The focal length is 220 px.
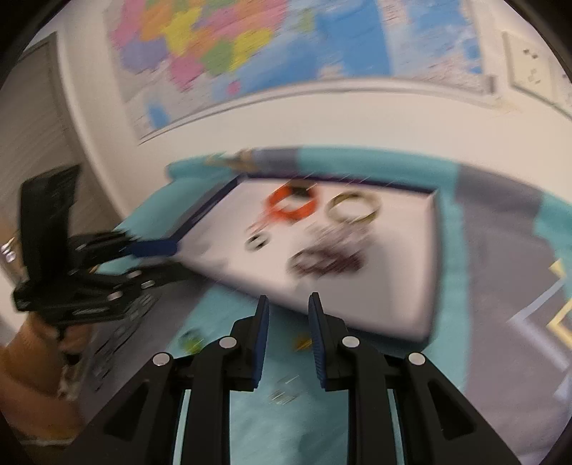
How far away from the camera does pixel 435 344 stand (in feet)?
0.418

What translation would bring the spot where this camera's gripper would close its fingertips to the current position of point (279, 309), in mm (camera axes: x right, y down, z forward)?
(-8, 18, 58)

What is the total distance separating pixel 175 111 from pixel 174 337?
0.515m

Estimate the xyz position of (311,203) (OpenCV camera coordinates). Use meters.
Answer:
(0.029, -0.053, 0.261)

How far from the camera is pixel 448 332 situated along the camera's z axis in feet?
0.426

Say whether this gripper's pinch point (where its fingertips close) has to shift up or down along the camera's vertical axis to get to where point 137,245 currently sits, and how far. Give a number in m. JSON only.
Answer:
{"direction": "up", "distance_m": 0.039}

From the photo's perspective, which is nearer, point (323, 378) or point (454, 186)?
point (323, 378)

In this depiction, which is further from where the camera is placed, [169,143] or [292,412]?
[169,143]

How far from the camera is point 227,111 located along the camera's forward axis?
1.195ft

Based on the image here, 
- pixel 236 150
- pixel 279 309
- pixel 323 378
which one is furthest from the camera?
pixel 236 150

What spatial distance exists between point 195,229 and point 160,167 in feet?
1.678

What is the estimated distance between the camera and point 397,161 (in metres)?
0.270

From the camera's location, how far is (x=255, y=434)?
112 millimetres

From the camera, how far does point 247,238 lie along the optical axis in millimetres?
265

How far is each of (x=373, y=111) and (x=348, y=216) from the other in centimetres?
16.6

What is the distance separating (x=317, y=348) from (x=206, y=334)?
0.142 metres

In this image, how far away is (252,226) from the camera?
0.918 ft

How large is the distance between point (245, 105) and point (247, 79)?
0.177ft

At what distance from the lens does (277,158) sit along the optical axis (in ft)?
1.208

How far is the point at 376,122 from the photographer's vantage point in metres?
0.263

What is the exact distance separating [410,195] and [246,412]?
0.915 feet

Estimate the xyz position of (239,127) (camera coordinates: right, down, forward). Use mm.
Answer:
(-95, -238, 381)

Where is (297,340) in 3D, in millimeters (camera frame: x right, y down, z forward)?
(8, 74, 163)

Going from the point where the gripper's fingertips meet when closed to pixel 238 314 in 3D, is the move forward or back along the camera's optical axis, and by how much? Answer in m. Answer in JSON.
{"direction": "forward", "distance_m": 0.064}

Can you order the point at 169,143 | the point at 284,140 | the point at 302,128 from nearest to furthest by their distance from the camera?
the point at 302,128 → the point at 284,140 → the point at 169,143

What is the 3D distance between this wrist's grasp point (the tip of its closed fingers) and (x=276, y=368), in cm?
6.1

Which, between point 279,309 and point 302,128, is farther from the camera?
point 302,128
